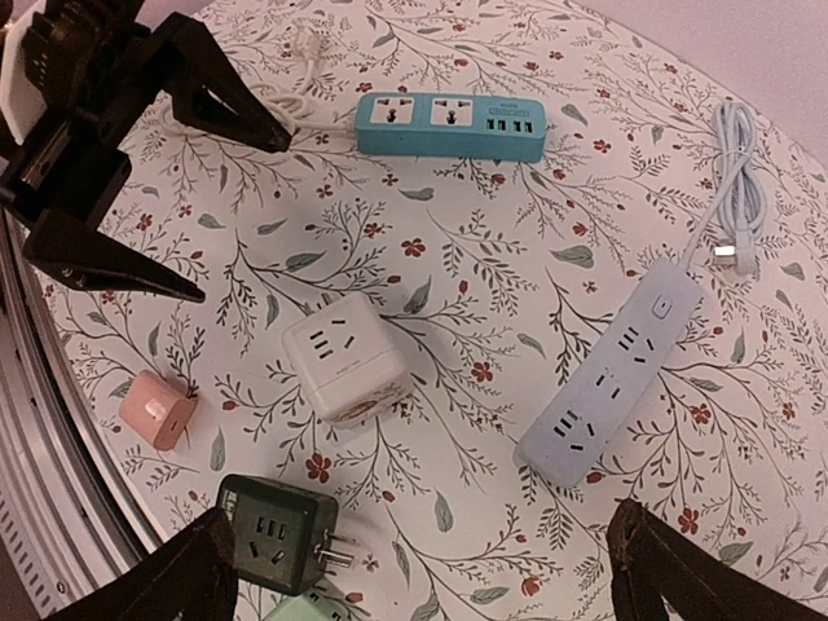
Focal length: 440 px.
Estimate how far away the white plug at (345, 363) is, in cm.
24.0
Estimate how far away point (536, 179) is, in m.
0.345
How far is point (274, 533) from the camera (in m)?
0.198
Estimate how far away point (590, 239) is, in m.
0.320
